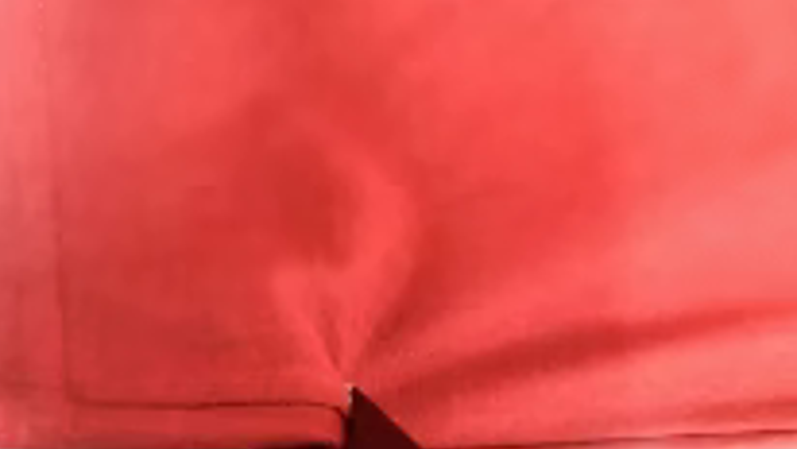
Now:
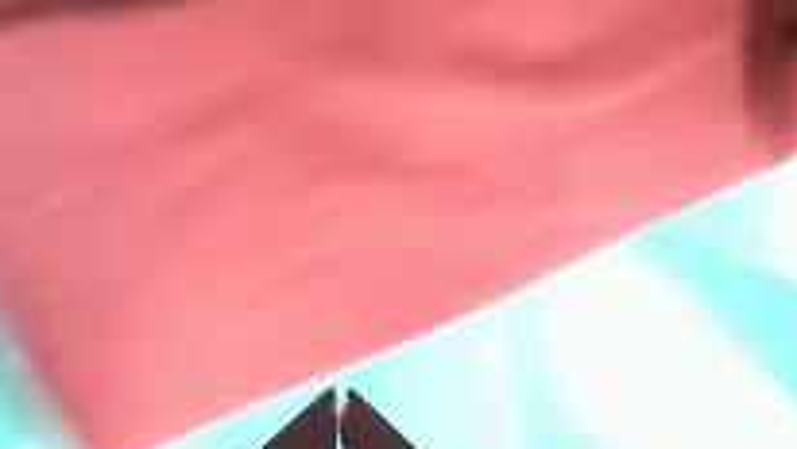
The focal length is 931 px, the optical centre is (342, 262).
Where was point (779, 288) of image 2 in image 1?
out of view
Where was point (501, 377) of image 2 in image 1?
out of view
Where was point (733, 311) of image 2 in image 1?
out of view
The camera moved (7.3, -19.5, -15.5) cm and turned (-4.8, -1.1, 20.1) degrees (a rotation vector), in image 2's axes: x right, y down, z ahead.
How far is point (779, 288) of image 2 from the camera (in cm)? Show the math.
Match in image 1: out of view, so can't triangulate
Estimated depth: about 45.9 cm
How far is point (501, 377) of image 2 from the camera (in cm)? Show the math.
Match in image 1: out of view, so can't triangulate
Estimated depth: about 40.2 cm
